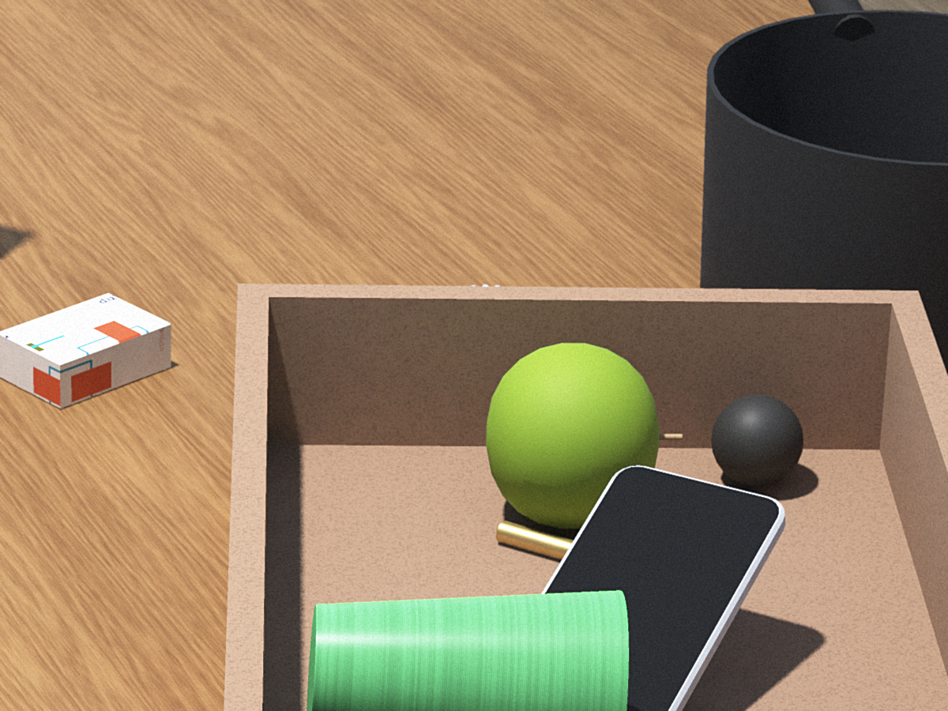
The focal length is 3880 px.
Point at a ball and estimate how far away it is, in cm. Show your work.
Pixel: (757, 440)
Edge pixels: (711, 440), (803, 440)
Apparent span = 803 - 711 = 92 px
Real span ~ 4.0 cm
Distance = focal length * real span / apparent span = 3880 * 4.0 / 92 = 168.7 cm
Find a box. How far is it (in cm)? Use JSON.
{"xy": [84, 350], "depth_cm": 175.3}
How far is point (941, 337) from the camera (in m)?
1.781
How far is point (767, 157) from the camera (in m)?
1.777
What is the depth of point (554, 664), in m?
1.405
